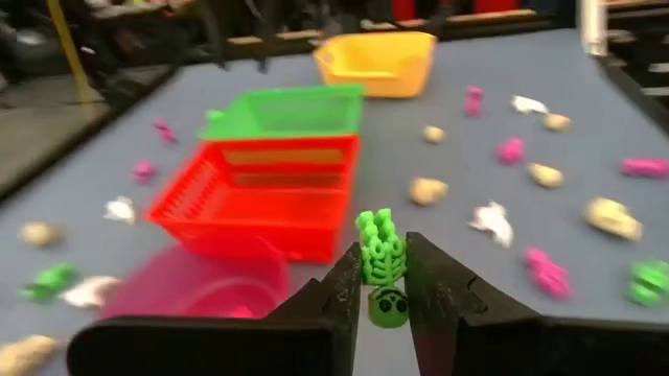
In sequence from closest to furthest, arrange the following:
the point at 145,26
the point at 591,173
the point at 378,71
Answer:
the point at 591,173 → the point at 378,71 → the point at 145,26

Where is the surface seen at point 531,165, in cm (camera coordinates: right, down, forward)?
(18.6, -2.5, 32.2)

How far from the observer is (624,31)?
1.823 ft

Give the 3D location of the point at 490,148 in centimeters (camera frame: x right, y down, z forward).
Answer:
(16.0, -4.5, 35.2)

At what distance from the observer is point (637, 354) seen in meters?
0.035

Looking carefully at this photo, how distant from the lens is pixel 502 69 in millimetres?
492

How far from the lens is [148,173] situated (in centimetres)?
40.5

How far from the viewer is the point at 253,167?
33.7 cm

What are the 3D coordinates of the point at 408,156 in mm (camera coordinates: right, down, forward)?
(76, -38, 364)

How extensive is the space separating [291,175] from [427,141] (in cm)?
15.8

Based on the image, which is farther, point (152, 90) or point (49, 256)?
point (152, 90)

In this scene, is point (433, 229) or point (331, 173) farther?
point (331, 173)

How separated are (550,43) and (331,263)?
53.1 centimetres

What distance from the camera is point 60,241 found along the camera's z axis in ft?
1.104

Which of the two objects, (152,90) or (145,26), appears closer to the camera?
(152,90)

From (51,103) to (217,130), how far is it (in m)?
4.191

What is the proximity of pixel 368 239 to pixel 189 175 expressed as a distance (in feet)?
0.801

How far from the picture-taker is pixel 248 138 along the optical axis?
0.322m

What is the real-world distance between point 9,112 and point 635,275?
474.8 centimetres

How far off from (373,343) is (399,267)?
0.145m

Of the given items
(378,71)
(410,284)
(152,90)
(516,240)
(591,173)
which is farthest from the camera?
(152,90)

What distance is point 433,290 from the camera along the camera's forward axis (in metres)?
0.070

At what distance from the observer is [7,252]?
13.17 inches
